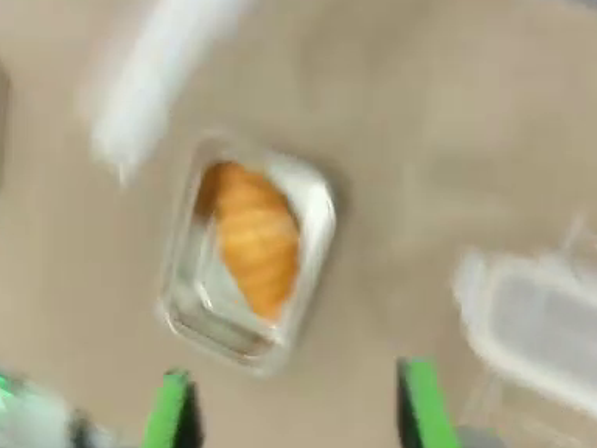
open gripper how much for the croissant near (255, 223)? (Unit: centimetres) 7.0 centimetres
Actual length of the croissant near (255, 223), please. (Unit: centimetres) 13.3 centimetres
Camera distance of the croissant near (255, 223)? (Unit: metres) 0.478 metres
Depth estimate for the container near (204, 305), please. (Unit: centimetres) 56.1 centimetres
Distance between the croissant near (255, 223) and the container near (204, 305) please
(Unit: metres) 0.127 metres
